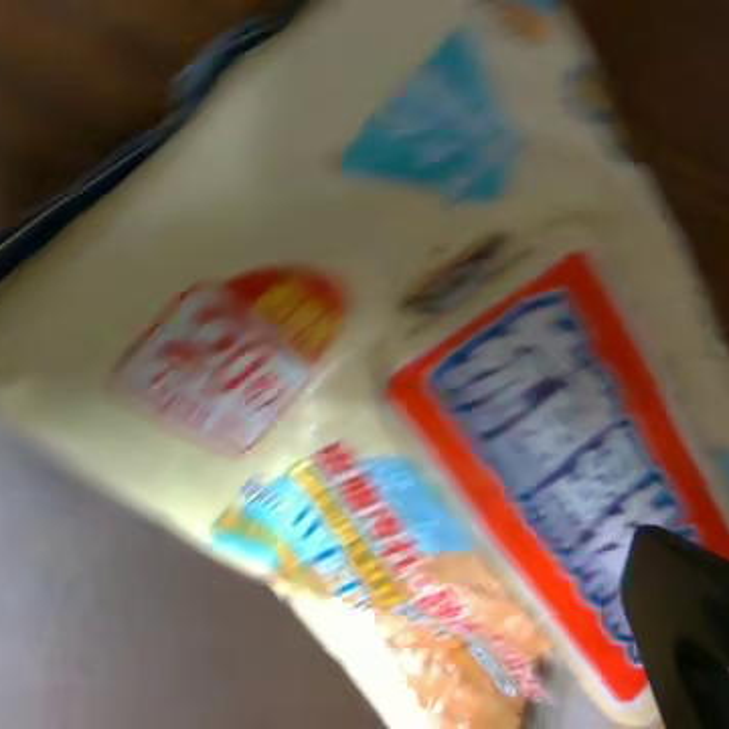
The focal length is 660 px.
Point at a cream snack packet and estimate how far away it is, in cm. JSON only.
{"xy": [355, 343], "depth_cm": 11.4}
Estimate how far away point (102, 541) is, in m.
0.150
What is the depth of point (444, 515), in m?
0.123
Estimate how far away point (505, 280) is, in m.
0.113
